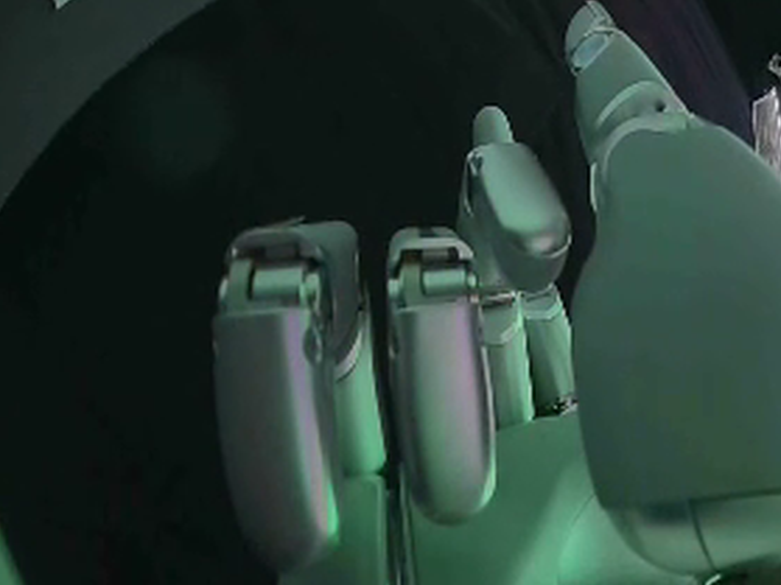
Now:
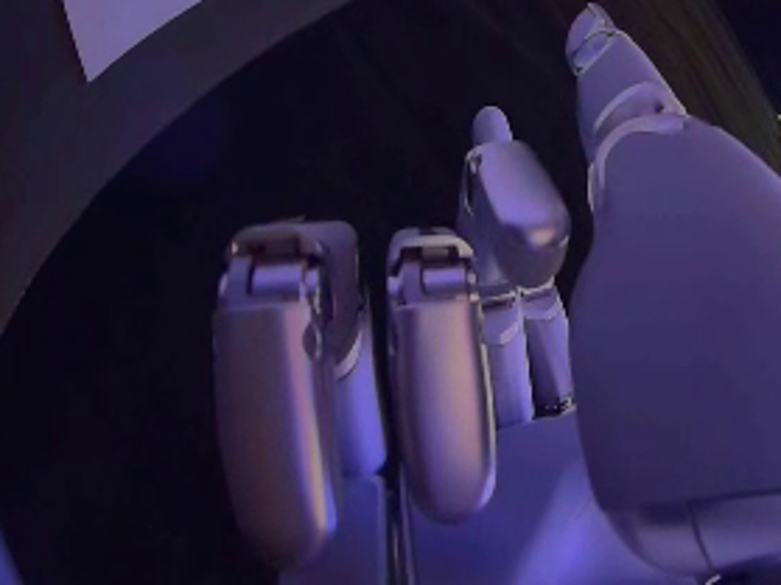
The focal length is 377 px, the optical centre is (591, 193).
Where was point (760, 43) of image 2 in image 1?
[736, 28]
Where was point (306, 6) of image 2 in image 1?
out of view
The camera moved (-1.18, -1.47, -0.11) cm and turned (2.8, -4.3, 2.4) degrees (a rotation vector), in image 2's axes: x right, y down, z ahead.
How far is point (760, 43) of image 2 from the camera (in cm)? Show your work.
Same point in image 1: (736, 28)
Lens distortion: too large to triangulate
Depth ≈ 239.2 cm
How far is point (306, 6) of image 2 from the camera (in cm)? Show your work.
Same point in image 1: out of view, so can't triangulate
Depth ≈ 23.6 cm
